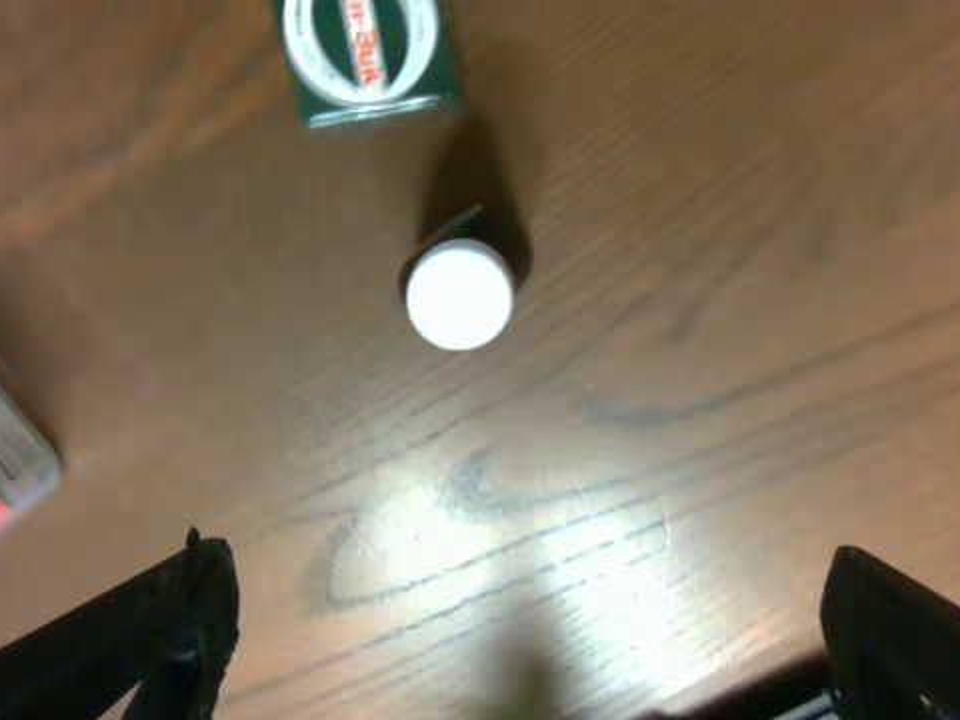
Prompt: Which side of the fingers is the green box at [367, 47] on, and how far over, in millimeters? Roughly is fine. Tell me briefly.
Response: 61 mm to the left or so.

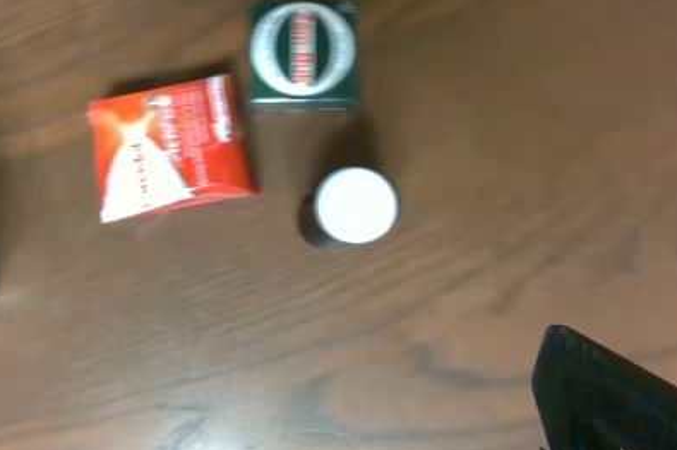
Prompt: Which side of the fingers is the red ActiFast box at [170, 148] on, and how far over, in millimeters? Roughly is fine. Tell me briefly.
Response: 51 mm to the left or so.

